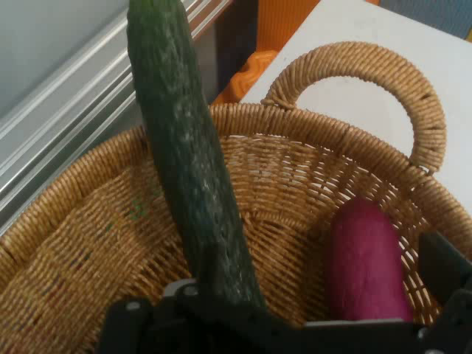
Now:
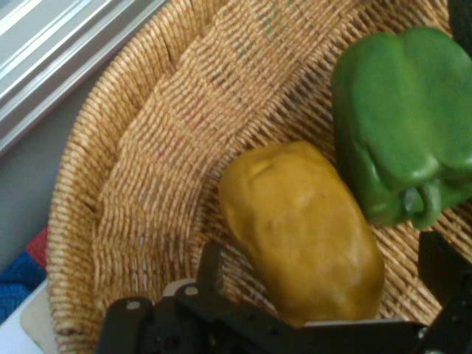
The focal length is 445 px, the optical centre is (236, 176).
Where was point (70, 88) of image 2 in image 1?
out of view
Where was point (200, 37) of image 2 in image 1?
out of view
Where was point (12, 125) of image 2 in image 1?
out of view
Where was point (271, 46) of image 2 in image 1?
[57, 315]
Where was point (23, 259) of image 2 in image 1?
out of view
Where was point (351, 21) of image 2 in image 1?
[138, 272]
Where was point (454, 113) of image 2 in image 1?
out of view
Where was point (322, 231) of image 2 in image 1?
out of view
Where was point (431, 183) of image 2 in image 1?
out of view
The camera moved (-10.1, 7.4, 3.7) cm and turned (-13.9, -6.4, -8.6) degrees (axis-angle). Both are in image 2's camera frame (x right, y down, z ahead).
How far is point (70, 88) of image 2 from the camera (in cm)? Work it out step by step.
In image 1: out of view, so can't triangulate
Estimated depth ≈ 36.6 cm
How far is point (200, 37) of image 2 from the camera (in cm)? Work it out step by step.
In image 1: out of view, so can't triangulate
Estimated depth ≈ 21.6 cm
